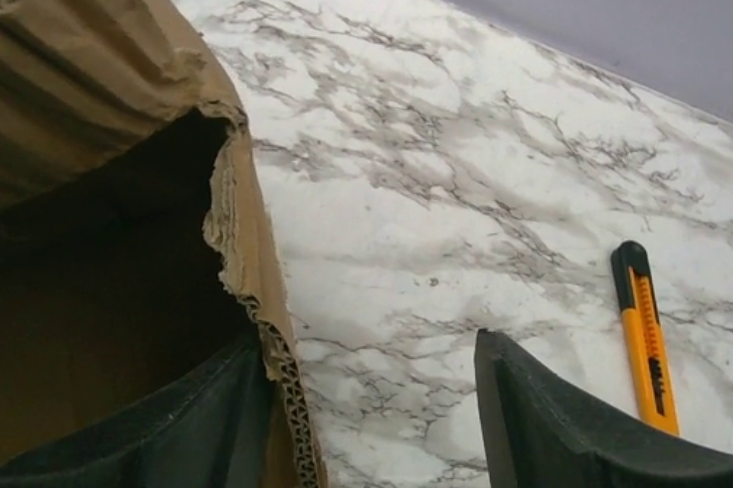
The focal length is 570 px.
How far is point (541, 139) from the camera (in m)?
0.49
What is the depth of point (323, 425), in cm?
35.0
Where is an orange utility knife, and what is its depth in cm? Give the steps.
Location: (645, 341)
Opposite edges: (626, 343), (662, 336)
Size in pixels = √((662 − 626)² + (343 − 336)²) = 37 px
Physical size ≈ 2.6 cm
Depth = focal length × physical size ÷ size in pixels = 570 × 2.6 ÷ 37 = 40.1 cm
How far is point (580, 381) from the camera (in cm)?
39.5
